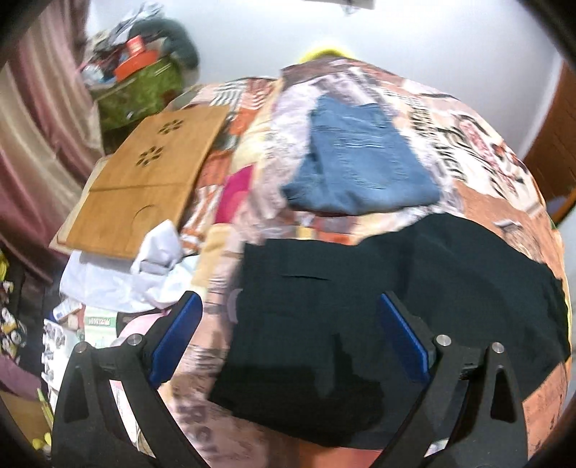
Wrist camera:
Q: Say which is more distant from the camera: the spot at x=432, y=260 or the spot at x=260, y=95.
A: It would be the spot at x=260, y=95.
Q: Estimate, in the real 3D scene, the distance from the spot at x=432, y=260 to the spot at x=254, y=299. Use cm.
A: Estimated: 18.7 centimetres.
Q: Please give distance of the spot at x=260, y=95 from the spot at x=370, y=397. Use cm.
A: It comes to 88.0 centimetres.
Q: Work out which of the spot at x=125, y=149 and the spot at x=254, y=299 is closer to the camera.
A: The spot at x=254, y=299 is closest.
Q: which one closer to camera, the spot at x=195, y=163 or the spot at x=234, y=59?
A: The spot at x=195, y=163 sits closer.
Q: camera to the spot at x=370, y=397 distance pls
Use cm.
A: Around 13.5 centimetres.
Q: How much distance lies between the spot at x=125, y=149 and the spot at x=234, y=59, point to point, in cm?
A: About 106.6 centimetres, straight-line.
